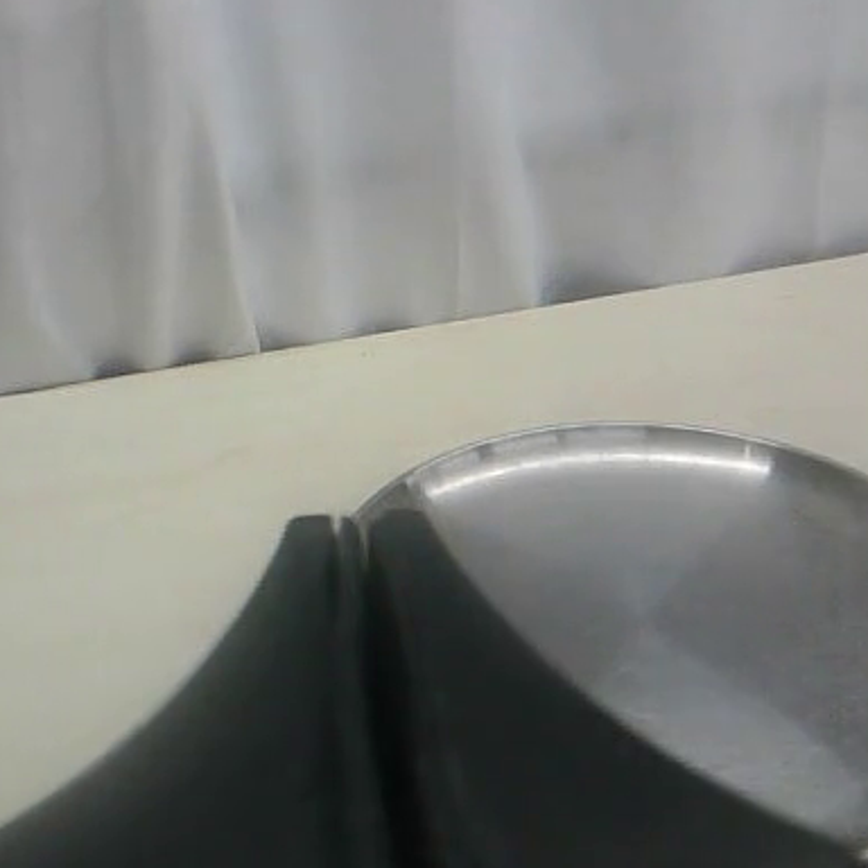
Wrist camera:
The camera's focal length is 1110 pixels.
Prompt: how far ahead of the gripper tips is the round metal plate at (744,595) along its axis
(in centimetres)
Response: ~27.1 cm

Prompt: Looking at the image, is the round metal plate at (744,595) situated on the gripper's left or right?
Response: right

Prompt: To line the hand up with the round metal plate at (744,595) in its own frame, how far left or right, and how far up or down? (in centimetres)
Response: 14.9 cm to the right and 17.0 cm down

